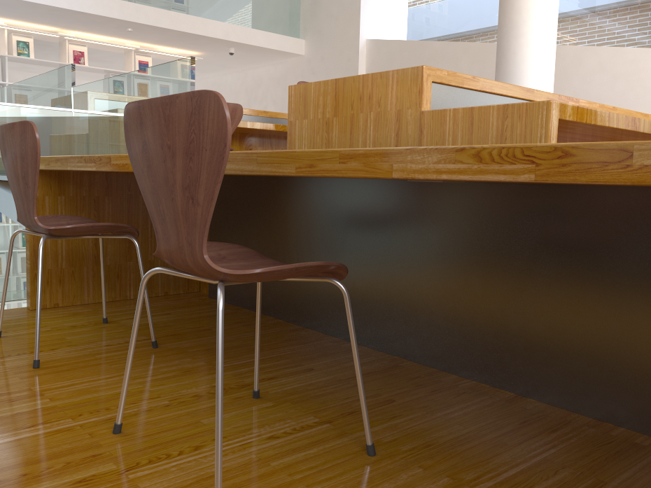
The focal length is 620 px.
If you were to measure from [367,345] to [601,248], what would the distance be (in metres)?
0.85

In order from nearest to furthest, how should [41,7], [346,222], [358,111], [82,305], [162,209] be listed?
[162,209]
[346,222]
[358,111]
[82,305]
[41,7]

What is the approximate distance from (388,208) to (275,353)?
1.90 ft

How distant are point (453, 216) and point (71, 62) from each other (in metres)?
7.69

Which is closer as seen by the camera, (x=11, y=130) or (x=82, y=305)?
(x=11, y=130)

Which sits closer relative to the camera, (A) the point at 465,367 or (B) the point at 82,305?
(A) the point at 465,367

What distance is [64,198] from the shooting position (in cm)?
250

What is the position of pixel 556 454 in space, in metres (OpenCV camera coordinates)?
(0.48, 0.44, 1.29)

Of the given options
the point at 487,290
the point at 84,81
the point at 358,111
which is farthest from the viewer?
the point at 84,81

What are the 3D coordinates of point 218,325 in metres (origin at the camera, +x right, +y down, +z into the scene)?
(-0.18, 0.14, 1.05)

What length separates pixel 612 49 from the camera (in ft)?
19.2

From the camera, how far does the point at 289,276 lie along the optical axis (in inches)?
44.4

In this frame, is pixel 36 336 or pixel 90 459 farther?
pixel 36 336

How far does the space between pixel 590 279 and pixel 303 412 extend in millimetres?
753

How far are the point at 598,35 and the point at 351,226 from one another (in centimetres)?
525

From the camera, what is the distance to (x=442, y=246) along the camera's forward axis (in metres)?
1.81

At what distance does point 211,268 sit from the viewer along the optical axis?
1086mm

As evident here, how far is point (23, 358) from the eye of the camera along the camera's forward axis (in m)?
1.84

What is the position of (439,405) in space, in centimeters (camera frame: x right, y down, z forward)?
(29, 40, 156)

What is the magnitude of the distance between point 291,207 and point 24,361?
1.04 m

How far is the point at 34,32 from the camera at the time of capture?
7.66 meters

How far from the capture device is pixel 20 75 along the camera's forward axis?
11.4 m

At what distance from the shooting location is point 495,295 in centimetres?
168
